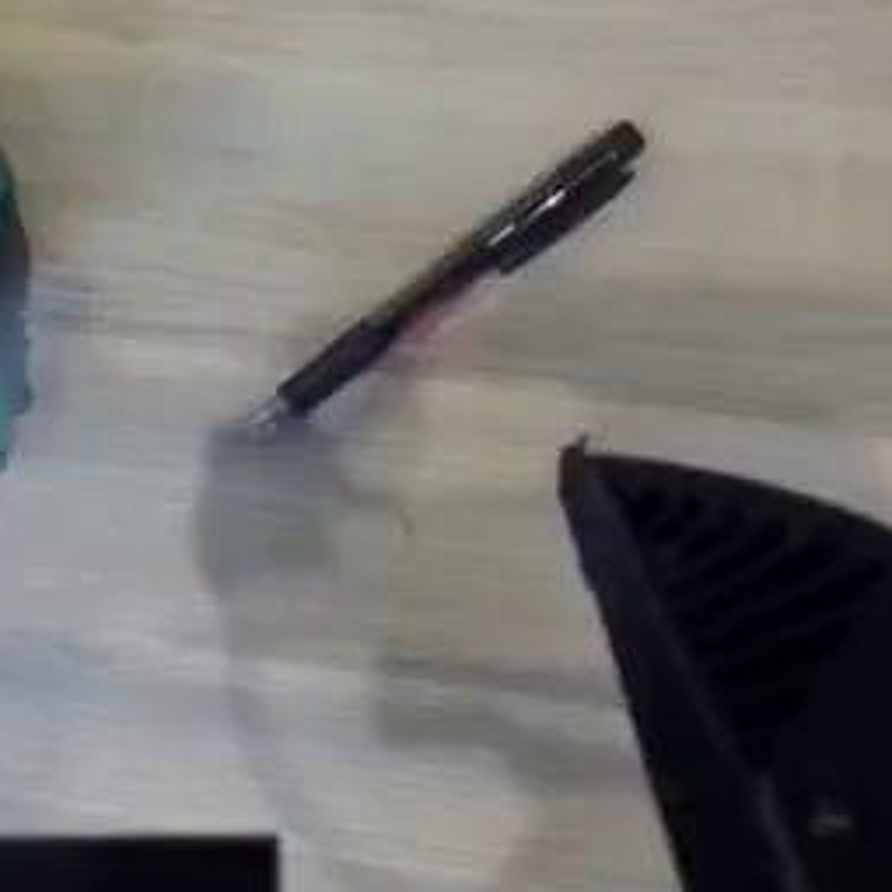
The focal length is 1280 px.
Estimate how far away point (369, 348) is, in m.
0.373
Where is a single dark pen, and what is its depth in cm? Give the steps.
Position in the image: (463, 271)
Opposite edges: (250, 425), (646, 137)
Size in the image = sqrt((646 - 250)^2 + (425 - 137)^2) = 490 px
True size: about 14.1 cm
Depth = focal length * true size / size in the image = 1280 * 14.1 / 490 = 36.8 cm
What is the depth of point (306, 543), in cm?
38.3
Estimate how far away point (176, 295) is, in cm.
38.9
